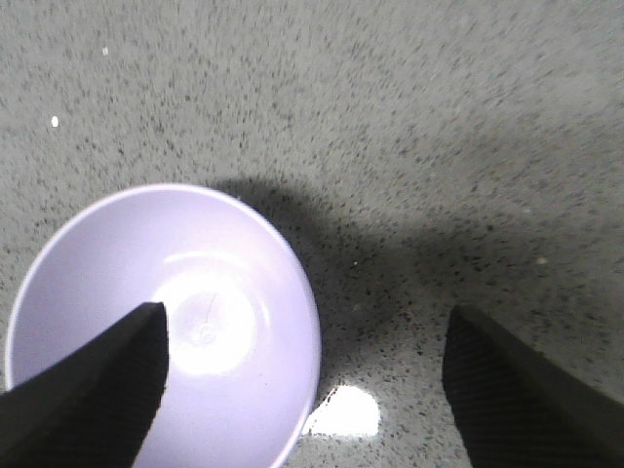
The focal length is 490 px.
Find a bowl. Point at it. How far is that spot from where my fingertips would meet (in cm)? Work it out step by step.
Where the fingertips would meet: at (311, 341), depth: about 12.0 cm
Bowl: at (187, 248), depth: about 23.6 cm
Forward = object depth - fingertip depth = 23.6 - 12.0 = 11.6 cm
Right of the fingertips: about -6.0 cm
Down from the fingertips: about -1.7 cm
Straight-line distance = sqrt(forward^2 + right^2 + down^2) = sqrt(11.6^2 + (-6.0)^2 + (-1.7)^2) = 13.2 cm
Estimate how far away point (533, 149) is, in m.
0.236
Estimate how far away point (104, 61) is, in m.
0.285
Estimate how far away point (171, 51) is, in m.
0.278
